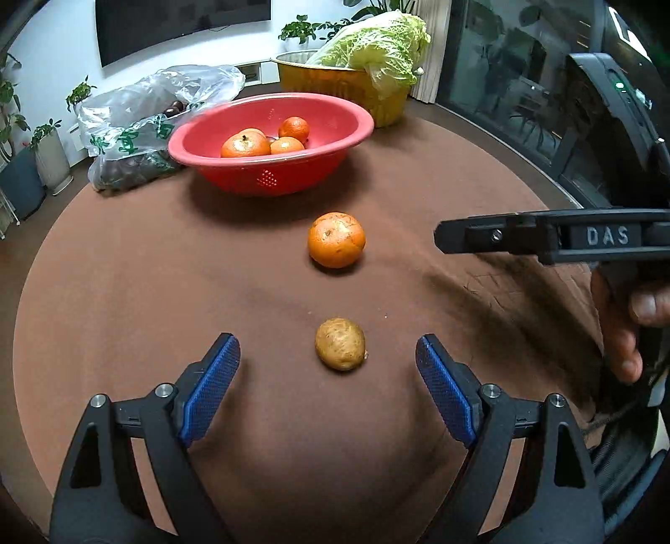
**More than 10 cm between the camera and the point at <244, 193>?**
yes

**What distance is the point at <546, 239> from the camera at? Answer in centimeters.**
Approximately 7.5 cm.

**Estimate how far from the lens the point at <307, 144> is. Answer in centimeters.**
That's 28.1 cm.

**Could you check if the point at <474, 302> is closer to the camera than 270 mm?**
yes

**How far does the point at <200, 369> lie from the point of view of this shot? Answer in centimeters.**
Roughly 8.4 cm.

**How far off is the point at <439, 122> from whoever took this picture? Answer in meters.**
Maybe 1.712 m.

